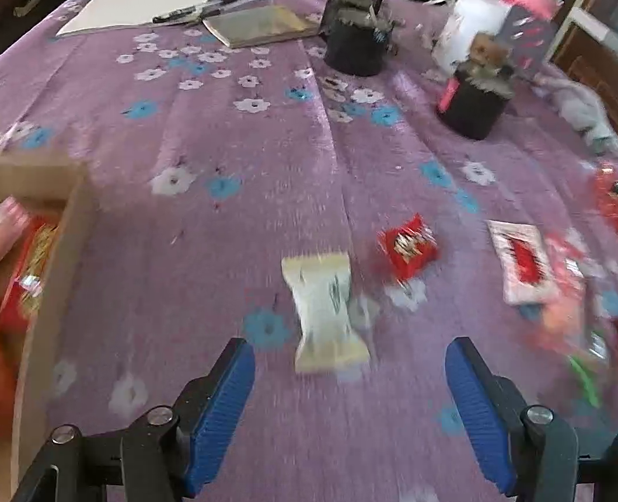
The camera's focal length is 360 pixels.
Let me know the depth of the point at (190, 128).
~233 mm
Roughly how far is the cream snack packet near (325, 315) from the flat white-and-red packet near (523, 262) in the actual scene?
~142 mm
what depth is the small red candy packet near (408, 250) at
~196 mm
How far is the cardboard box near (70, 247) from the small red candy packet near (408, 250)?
~180 mm
